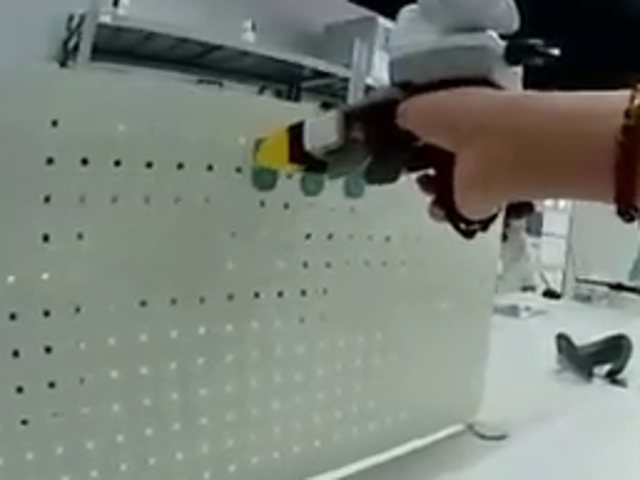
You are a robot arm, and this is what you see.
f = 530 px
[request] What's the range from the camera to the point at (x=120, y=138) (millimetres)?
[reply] 361 mm
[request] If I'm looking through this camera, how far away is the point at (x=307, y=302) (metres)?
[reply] 0.483 m
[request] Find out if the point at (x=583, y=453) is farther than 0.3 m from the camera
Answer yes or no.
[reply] Yes
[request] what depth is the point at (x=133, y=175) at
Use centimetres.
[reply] 37.1 cm
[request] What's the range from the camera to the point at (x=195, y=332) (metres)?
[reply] 0.415 m
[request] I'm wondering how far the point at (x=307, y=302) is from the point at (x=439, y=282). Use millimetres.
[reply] 192 mm
